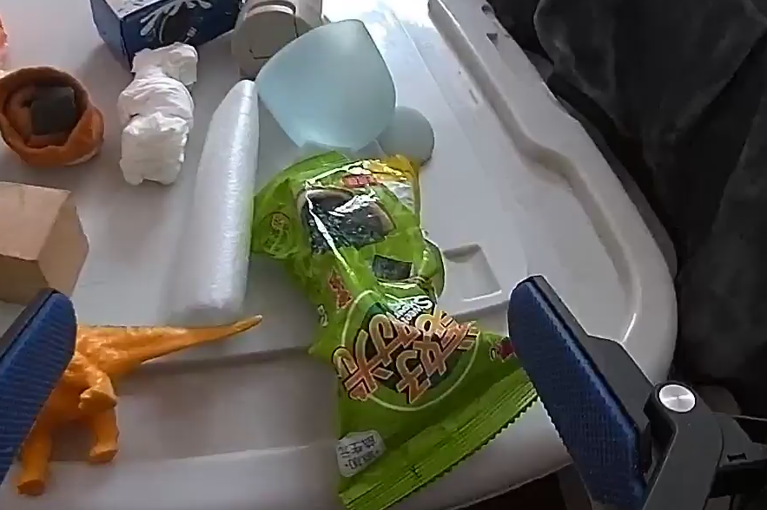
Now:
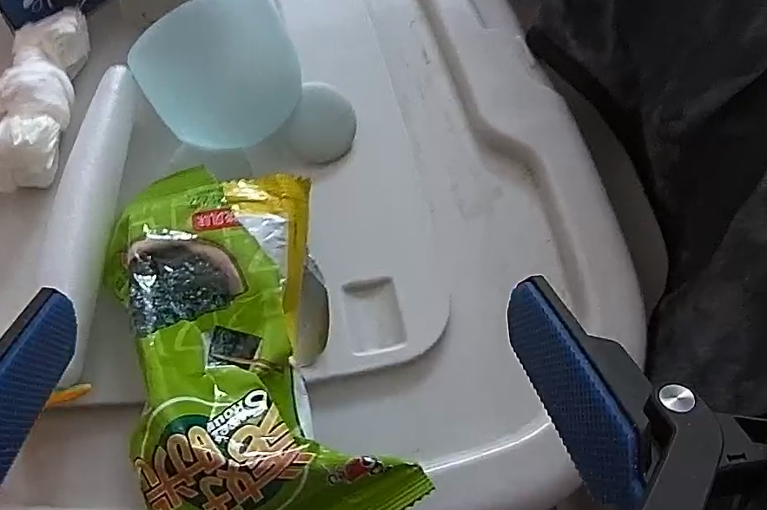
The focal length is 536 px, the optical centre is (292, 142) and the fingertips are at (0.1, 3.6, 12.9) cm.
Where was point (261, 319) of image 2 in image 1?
[409, 249]
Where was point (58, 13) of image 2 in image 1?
[171, 44]
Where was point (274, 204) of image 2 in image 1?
[399, 175]
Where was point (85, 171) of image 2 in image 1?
[231, 153]
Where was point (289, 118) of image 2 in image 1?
[386, 129]
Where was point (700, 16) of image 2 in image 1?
[681, 48]
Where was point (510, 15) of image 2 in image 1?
[532, 67]
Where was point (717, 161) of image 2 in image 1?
[706, 155]
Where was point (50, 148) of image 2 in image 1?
[183, 144]
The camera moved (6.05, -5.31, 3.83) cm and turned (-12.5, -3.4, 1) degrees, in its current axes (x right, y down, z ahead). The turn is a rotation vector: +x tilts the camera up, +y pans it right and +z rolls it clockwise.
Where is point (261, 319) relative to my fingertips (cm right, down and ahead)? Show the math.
In image 1: (409, 249)
Lens distortion: small
With the camera's turn undone = (409, 249) rotated by (12.5, 3.4, -1) degrees = (441, 129)
Disparity in y = 129 − 319 = -190 px
Pixels from centre = 129 − 142 = -13 px
Depth = (focal length × move down − pixels from centre × move ahead) / disparity = (536 × (-5.31) − (-13) × 3.83) / (-190) = (-2846.16 − (-49.79)) / (-190) = -2796.37 / (-190) = 14.7 cm
Right of the camera ≈ -0.9 cm
Down from the camera ≈ 5.1 cm
Offset = (right, down, depth) − fingertips = (-0.9, 5.1, 14.7) − (0.1, 3.6, 12.9) = (-1.0, 1.5, 1.8) cm
Would the fingertips close on that exact spot? no
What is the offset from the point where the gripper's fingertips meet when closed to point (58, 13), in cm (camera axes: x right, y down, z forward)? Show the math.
In image 1: (171, 44)
Lens distortion: too large to triangulate
Depth ≈ 24.7 cm
Right of the camera ≈ -11.8 cm
Down from the camera ≈ -6.5 cm
Offset = (right, down, depth) − fingertips = (-11.8, -6.5, 24.7) − (0.1, 3.6, 12.9) = (-11.9, -10.1, 11.8) cm
Would the fingertips close on that exact spot? no
